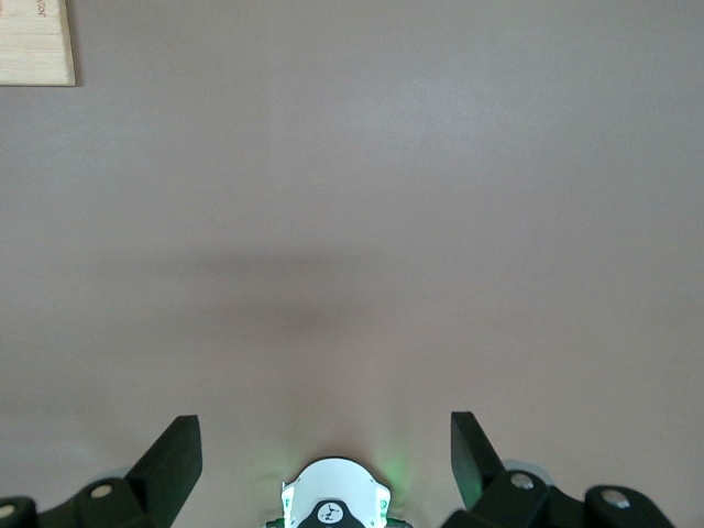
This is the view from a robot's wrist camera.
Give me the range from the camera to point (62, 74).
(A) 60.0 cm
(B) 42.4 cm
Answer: A
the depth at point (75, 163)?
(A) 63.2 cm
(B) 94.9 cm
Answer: A
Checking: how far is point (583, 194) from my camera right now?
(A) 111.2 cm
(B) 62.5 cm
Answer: B
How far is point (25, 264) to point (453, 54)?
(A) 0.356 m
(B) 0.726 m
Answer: B
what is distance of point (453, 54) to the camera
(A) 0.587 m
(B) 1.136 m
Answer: A
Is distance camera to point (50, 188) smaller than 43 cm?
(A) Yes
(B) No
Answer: B
